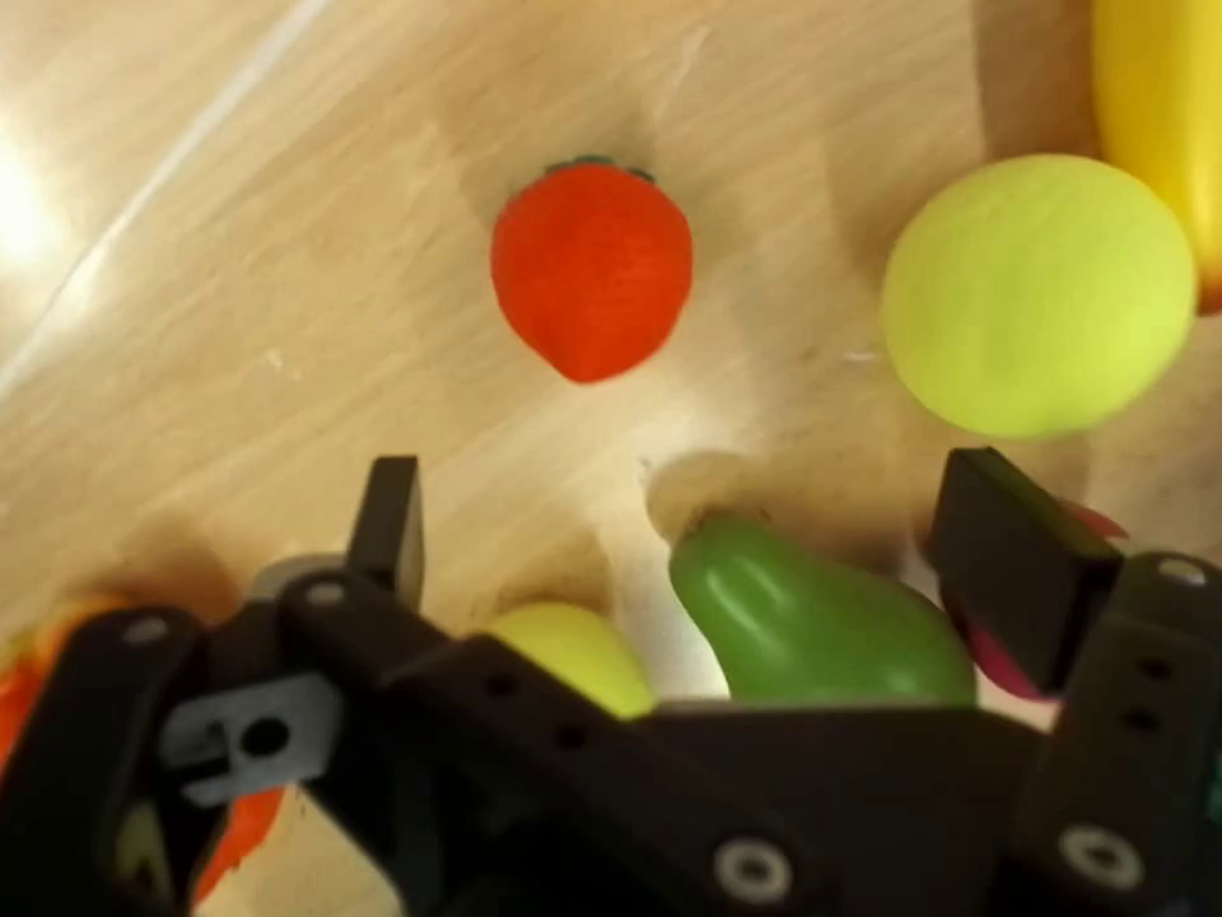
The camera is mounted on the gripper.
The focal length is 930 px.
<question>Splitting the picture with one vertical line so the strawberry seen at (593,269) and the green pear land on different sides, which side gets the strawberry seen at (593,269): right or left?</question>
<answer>left</answer>
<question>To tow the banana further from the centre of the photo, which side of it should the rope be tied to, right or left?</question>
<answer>right</answer>
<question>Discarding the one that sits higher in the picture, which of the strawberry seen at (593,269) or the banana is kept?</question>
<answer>the strawberry</answer>
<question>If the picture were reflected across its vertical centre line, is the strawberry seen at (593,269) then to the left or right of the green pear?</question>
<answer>right</answer>
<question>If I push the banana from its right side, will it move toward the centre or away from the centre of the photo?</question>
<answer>toward the centre</answer>
